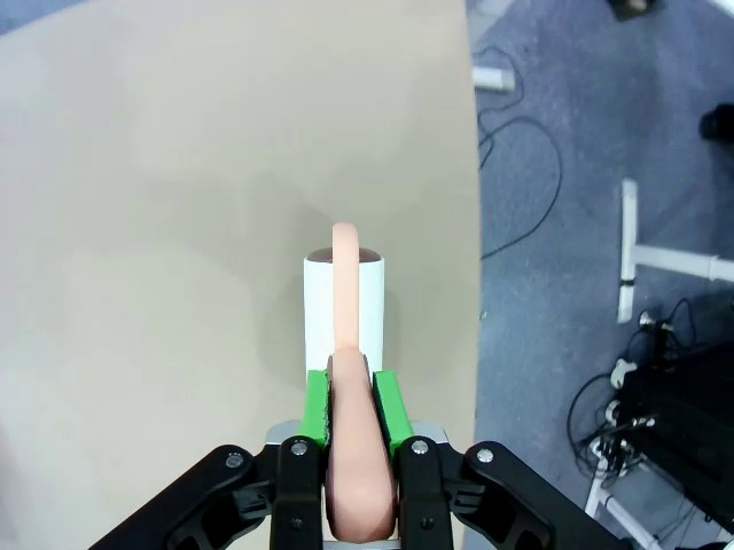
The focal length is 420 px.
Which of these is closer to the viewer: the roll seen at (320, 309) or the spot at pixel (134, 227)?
the roll seen at (320, 309)
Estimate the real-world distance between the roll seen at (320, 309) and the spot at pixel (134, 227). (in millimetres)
about 166 millimeters
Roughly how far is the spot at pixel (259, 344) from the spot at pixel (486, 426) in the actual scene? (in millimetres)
about 1250 millimeters
